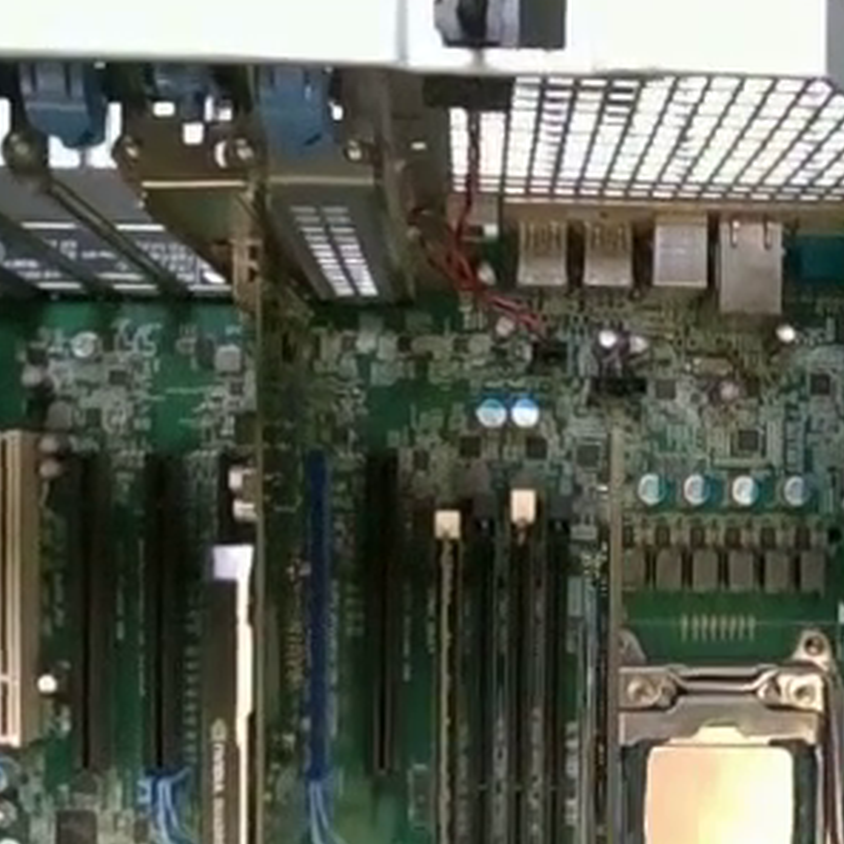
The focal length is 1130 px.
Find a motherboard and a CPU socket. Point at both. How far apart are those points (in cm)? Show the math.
Motherboard: at (323, 628), depth ≈ 31.9 cm
CPU socket: at (734, 745), depth ≈ 32.0 cm
Gap across the image ≈ 12.1 cm
Depth gap = 32.0 − 31.9 = 0.1 cm
Straight-line distance = √(gap across the image² + depth gap²) = √(12.1² + 0.1²) = 12.1 cm
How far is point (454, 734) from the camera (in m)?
0.319
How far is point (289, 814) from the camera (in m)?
0.277
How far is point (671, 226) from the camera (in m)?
0.290
